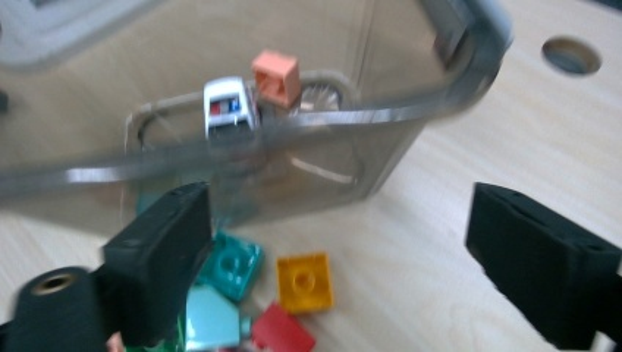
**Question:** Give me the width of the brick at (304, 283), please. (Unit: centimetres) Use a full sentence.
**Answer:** The brick at (304, 283) is approximately 3.2 cm in width.

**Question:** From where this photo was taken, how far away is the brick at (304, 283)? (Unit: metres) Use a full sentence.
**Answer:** The brick at (304, 283) sits 0.191 m from the camera.

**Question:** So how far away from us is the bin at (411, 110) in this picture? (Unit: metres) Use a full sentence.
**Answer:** In camera coordinates, the bin at (411, 110) has a depth of 0.108 m.

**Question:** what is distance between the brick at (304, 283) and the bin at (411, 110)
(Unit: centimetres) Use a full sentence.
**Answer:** Taking depth into account, the brick at (304, 283) and the bin at (411, 110) are 12.6 cm apart.

